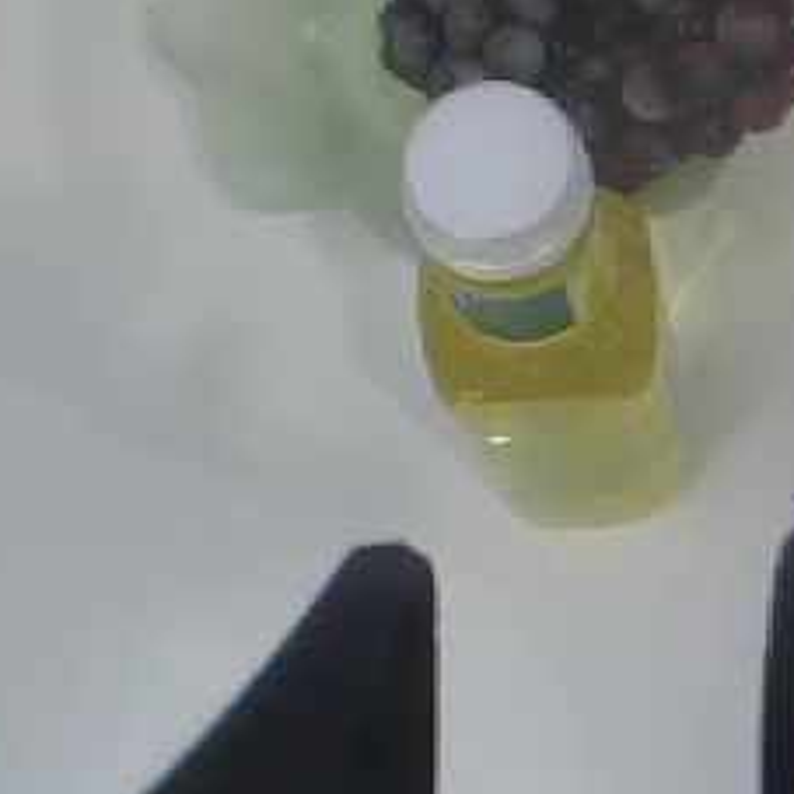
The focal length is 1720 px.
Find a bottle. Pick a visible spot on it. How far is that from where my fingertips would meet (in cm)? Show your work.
Where the fingertips would meet: at (607, 717), depth ≈ 12.0 cm
Bottle: at (540, 285), depth ≈ 38.8 cm
Forward = object depth - fingertip depth = 38.8 - 12.0 = 26.8 cm
Right of the fingertips ≈ -0.9 cm
Down from the fingertips ≈ -1.8 cm
Distance = √(forward² + right² + down²) = √(26.8² + (-0.9)² + (-1.8)²) = 26.9 cm
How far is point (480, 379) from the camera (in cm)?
42.5
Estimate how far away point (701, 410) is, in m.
0.55
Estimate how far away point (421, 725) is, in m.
0.11
